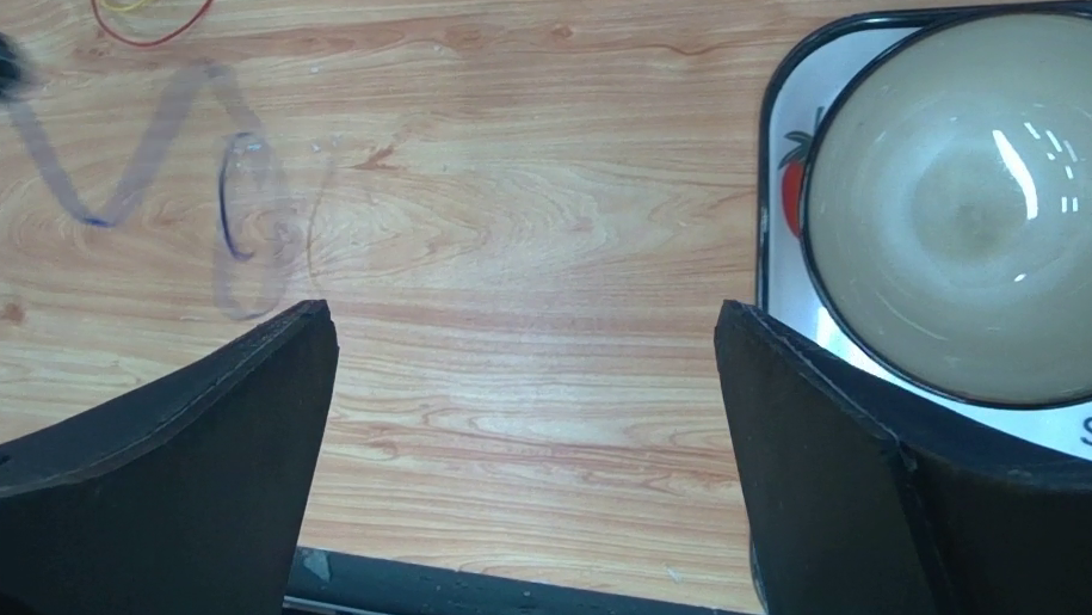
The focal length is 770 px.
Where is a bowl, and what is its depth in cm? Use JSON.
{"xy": [1026, 197], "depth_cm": 28.5}
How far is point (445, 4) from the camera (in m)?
0.38
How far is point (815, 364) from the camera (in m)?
0.10
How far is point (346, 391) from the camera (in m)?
0.40
